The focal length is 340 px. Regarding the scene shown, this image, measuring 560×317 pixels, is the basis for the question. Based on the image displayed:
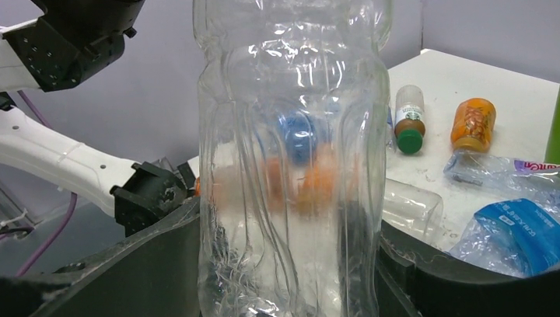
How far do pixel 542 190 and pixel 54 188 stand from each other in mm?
818

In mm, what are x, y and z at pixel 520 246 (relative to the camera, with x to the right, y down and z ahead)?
(266, 97, 364)

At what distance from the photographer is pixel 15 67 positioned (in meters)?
0.323

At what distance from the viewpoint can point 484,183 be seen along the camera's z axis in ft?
1.600

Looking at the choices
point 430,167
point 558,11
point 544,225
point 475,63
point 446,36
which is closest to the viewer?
point 544,225

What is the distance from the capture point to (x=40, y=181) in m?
0.643

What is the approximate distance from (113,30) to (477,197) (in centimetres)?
49.4

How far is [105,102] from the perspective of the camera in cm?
64.2

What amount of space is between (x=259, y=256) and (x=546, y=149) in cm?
56.1

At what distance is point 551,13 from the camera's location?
0.629m

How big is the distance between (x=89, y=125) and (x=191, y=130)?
0.654 feet

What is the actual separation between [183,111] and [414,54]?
2.148 feet

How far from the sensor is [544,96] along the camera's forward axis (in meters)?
0.629

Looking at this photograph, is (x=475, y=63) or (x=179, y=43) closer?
(x=179, y=43)

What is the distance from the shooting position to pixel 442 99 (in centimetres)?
69.9

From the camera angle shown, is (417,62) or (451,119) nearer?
(451,119)

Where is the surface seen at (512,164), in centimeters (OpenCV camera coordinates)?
(33.4, 0.8, 47.8)

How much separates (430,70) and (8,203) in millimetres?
937

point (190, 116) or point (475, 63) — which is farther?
point (475, 63)

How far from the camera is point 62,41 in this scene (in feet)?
0.943

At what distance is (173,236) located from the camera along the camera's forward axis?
100 mm

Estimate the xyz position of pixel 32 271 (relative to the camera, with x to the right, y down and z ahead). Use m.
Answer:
(-0.412, 0.188, 0.555)

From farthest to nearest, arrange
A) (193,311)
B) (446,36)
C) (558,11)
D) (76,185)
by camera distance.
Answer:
(446,36)
(558,11)
(76,185)
(193,311)
